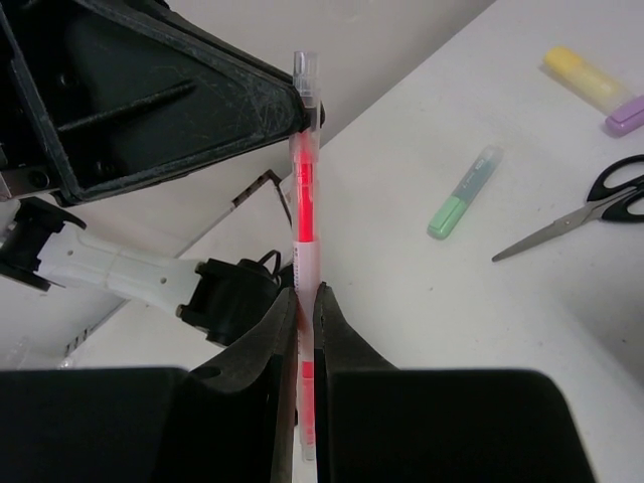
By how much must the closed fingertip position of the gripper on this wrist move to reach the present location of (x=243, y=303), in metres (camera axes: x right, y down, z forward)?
(-0.071, 0.036, 0.225)

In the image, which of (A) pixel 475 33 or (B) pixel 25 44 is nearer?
(B) pixel 25 44

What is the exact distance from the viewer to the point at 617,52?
1.344 ft

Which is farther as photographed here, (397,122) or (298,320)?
(397,122)

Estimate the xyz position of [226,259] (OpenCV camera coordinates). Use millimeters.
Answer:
(-157, 24, 644)

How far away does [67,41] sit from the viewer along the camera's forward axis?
132mm

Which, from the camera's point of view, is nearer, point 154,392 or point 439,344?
point 154,392

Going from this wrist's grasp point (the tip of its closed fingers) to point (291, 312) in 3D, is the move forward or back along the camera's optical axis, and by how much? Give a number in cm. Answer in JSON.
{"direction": "back", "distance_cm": 3.6}

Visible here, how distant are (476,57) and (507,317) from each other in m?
0.367

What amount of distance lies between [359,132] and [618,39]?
0.322 metres

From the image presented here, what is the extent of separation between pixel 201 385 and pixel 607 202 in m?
0.402

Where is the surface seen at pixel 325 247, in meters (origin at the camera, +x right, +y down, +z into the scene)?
(0.002, 0.004, 0.529)

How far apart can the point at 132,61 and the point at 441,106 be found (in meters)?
0.471

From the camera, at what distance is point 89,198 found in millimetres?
137

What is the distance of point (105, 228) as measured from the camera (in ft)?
2.250

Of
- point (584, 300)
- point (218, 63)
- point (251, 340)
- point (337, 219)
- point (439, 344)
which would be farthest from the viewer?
point (337, 219)

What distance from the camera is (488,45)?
528 millimetres

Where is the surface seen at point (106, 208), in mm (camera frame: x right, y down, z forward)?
(-365, -59, 662)

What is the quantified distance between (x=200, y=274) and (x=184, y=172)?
0.885 ft

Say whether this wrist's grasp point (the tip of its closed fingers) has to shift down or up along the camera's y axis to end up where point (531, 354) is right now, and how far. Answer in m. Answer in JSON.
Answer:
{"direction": "down", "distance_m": 0.072}

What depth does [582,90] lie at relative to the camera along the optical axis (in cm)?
40.7

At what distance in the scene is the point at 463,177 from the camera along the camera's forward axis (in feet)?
1.476

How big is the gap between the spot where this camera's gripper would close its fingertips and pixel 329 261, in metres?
0.364

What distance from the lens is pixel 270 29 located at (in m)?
0.548

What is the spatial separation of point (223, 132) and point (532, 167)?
0.373m

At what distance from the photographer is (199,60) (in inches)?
4.78

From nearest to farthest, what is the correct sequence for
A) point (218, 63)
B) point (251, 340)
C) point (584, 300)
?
1. point (251, 340)
2. point (218, 63)
3. point (584, 300)
